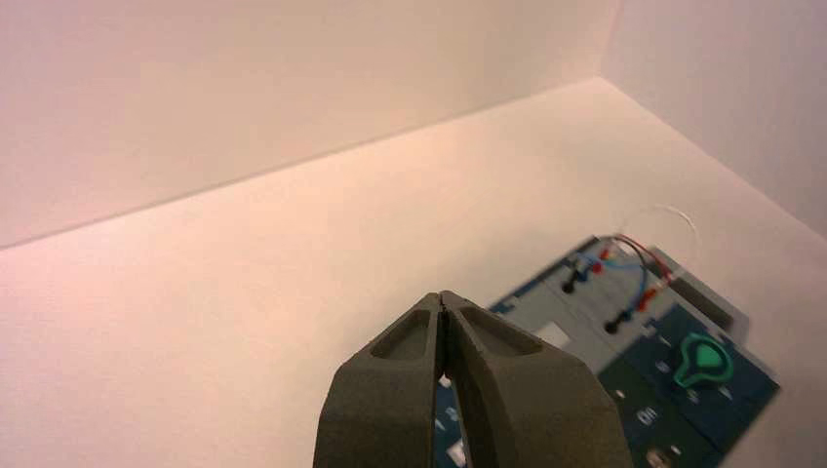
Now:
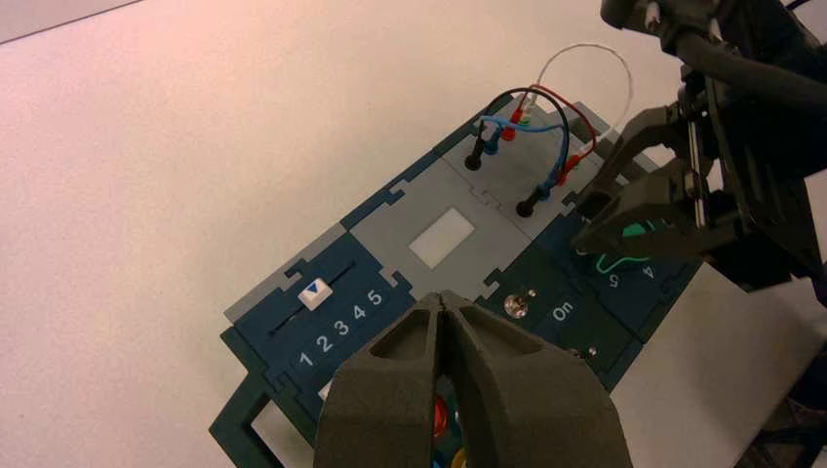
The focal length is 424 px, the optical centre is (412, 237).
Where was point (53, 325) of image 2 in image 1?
[244, 380]
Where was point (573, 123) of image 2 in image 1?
[650, 263]
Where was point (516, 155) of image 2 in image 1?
[603, 285]
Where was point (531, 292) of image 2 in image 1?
[620, 393]
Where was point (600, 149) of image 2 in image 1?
[674, 285]
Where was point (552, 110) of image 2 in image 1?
[632, 253]
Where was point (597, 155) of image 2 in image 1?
[672, 290]
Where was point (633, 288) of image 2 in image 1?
[711, 403]
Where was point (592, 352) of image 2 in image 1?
[674, 450]
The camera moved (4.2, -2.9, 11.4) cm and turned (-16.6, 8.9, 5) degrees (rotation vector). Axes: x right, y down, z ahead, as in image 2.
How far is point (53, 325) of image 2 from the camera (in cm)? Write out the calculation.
In image 1: (244, 380)
Lens distortion: small
With the camera's turn undone = (244, 380) rotated by (16.6, -8.9, -5) degrees = (183, 274)
Parallax in x = 183 − 53 = 130 px
Pixels from centre = 183 − 412 = -229 px
Depth = (focal length × move right − pixels from centre × move ahead) ÷ parallax = (424 × 4.2 − (-229) × 11.4) ÷ 130 = (1780.8 − (-2610.6)) ÷ 130 = 4391.4 ÷ 130 = 33.8 cm
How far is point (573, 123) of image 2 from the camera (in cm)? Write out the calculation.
In image 1: (650, 263)
Lens distortion: small
With the camera's turn undone = (650, 263) rotated by (16.6, -8.9, -5) degrees = (571, 123)
Parallax in x = 571 − 573 = -2 px, too small to triangulate
Depth by eye ≈ 37.9 cm
